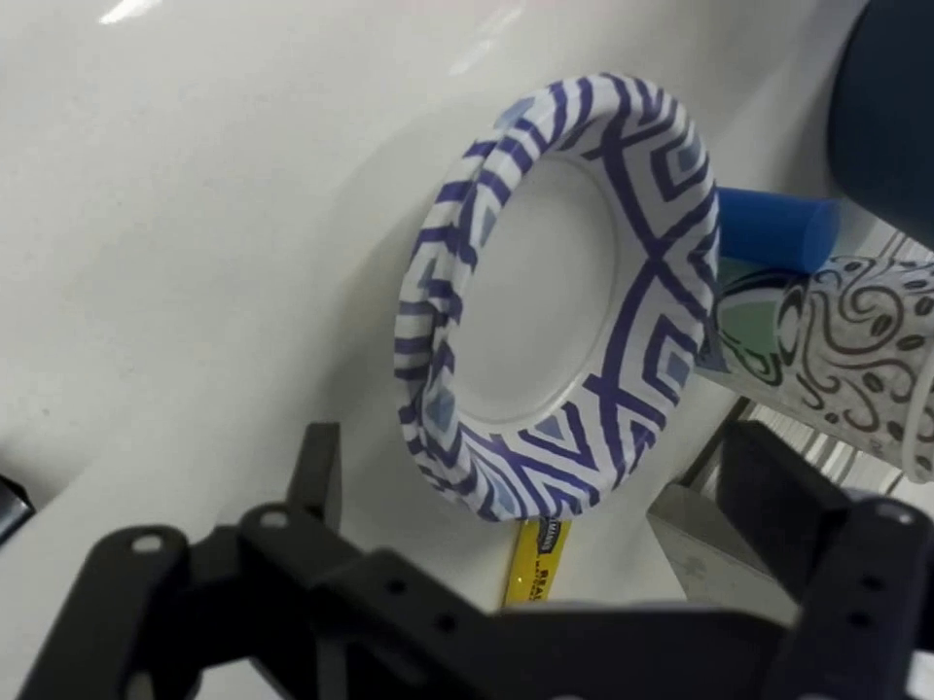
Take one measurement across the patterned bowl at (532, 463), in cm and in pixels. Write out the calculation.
True span ≈ 14.7 cm
Edges: (483, 518), (630, 77)
Span in the image = √((630 − 483)² + (518 − 77)²) = 465 px
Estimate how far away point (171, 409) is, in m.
0.202
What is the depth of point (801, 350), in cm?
29.2
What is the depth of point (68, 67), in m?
0.161
